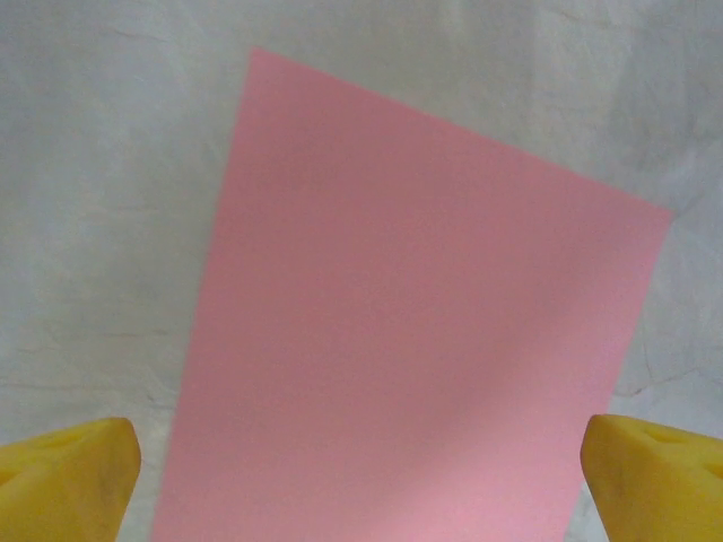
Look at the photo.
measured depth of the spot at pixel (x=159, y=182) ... 0.116 m
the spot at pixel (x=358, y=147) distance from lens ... 0.136 m
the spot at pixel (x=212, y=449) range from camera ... 0.138 m
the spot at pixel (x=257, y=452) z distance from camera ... 0.144 m
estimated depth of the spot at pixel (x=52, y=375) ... 0.116 m
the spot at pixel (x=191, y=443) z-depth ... 0.135 m
